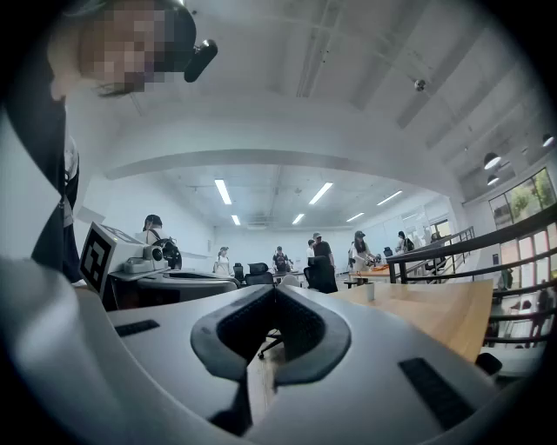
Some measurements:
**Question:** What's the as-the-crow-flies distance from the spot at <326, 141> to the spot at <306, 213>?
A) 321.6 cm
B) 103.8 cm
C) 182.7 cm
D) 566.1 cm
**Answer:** D)

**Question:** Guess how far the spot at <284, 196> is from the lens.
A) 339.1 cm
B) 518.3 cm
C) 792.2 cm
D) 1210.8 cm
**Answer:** B)

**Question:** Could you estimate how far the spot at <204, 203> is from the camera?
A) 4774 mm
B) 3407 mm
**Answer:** A)

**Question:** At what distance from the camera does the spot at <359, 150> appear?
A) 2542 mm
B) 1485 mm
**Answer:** B)

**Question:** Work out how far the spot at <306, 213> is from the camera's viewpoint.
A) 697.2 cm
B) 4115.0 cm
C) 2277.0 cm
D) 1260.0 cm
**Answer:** A)

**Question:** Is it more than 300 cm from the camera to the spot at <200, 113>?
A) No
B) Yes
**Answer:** A)

